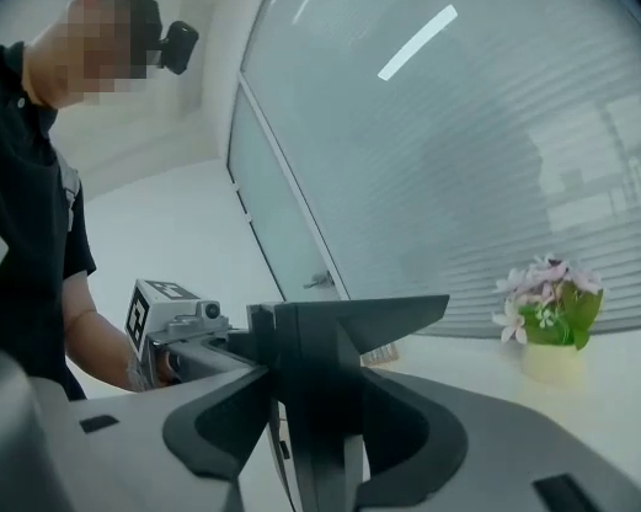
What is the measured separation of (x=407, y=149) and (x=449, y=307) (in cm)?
41.6

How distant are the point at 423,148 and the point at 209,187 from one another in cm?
172.7

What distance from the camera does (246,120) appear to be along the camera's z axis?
3.176 feet

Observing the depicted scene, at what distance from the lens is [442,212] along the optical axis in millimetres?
391

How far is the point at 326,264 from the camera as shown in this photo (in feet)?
2.65

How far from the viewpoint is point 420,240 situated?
1.506 ft

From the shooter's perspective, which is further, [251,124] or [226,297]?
[226,297]

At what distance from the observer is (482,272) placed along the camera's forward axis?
347 millimetres

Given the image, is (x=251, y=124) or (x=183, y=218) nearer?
(x=251, y=124)

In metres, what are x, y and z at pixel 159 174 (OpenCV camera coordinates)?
(-1.502, -0.811, 1.351)

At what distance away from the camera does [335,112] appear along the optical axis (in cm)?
51.3

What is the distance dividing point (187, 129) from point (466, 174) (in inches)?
105.13

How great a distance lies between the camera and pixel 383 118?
1.357 feet

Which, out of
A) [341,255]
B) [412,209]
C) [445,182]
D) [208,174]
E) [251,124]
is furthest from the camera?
[208,174]

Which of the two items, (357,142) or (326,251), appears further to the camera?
(326,251)

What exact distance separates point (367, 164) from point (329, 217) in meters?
0.26

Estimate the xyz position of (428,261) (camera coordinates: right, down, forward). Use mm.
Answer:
(286, 11, 456)

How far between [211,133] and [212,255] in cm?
153.1

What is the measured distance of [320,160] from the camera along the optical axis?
0.64 meters

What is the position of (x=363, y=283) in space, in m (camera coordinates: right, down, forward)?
(0.162, 0.102, 0.682)

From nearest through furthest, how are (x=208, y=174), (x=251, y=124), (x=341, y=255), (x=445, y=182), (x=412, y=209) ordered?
(x=445, y=182), (x=412, y=209), (x=341, y=255), (x=251, y=124), (x=208, y=174)

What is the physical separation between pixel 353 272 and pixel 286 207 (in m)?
0.50

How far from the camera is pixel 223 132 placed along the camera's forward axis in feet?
4.30
